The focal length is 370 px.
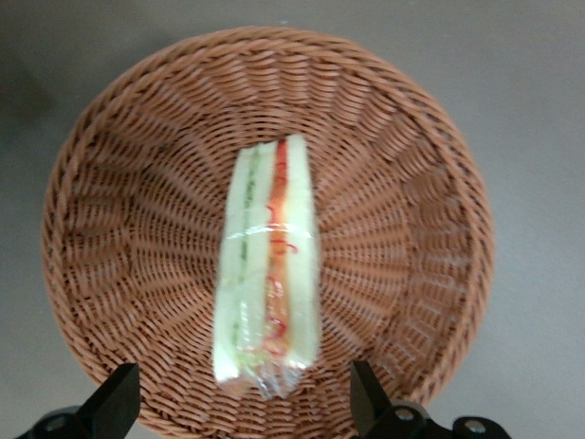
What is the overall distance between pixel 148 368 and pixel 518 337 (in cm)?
29.5

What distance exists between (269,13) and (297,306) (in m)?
0.21

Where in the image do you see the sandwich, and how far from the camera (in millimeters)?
(268,268), 214 millimeters

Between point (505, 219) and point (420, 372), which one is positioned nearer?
point (420, 372)

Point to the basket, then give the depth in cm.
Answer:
[104, 229], 26.4 cm

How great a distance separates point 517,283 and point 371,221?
0.433ft

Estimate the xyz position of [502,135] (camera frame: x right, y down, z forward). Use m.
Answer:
(0.160, -0.064, 0.277)

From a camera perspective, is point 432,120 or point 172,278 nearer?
point 432,120

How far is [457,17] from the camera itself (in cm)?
26.6

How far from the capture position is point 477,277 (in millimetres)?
239

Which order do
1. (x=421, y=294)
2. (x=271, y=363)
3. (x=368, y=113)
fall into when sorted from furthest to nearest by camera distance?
(x=421, y=294)
(x=368, y=113)
(x=271, y=363)

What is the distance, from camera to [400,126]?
0.24 m

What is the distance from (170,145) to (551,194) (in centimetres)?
29.2

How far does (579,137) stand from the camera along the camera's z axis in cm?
27.5

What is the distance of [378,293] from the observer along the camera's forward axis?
0.949 ft

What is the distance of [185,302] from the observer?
289 mm

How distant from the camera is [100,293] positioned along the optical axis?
0.26 meters

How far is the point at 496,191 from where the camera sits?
282mm

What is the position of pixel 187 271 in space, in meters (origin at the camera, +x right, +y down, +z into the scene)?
(-0.081, 0.040, 0.284)
